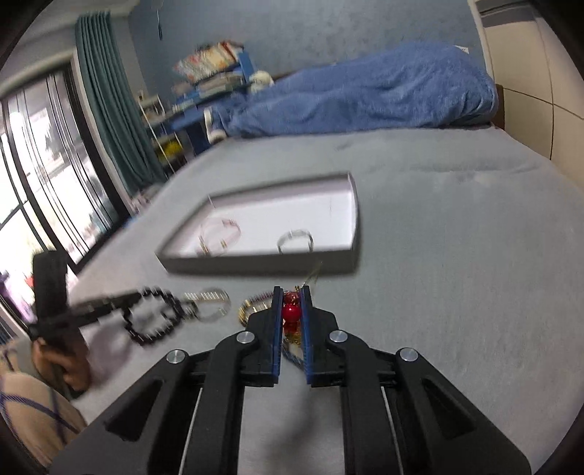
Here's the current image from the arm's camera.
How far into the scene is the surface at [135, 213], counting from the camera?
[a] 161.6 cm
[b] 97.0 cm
a
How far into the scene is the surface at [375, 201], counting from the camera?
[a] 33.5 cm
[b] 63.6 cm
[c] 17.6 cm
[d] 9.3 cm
a
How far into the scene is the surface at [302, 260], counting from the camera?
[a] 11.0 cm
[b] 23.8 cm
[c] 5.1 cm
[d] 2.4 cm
b
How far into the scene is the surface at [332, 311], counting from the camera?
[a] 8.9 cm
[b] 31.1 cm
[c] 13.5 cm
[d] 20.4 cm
d
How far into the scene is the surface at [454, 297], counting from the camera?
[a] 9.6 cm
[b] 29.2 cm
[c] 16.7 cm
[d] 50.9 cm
c
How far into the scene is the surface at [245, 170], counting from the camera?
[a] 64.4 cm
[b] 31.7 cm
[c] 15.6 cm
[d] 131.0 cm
a
